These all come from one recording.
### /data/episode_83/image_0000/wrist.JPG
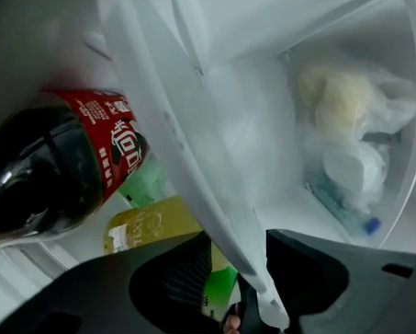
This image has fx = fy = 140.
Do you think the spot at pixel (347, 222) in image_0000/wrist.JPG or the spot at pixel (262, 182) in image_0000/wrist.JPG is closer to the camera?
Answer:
Looks like the spot at pixel (347, 222) in image_0000/wrist.JPG.
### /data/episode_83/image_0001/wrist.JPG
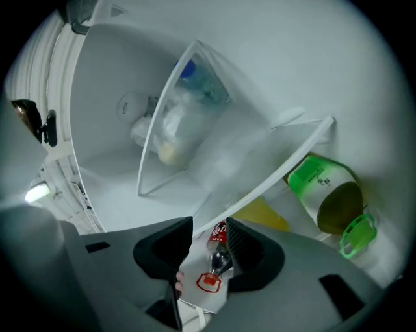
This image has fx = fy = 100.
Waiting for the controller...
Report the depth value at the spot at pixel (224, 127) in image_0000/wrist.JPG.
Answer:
I'd estimate 30.8 centimetres.
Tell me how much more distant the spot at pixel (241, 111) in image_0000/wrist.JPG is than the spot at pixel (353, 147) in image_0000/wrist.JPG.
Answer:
14.7 centimetres.
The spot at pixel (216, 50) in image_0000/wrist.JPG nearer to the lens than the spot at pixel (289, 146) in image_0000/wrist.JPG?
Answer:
yes
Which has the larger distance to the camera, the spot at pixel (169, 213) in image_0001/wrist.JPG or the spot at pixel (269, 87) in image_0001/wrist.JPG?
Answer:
The farther one is the spot at pixel (169, 213) in image_0001/wrist.JPG.
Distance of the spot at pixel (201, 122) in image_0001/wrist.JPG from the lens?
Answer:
Around 30.4 centimetres.
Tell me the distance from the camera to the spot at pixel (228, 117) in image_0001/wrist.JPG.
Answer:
About 35.8 centimetres.
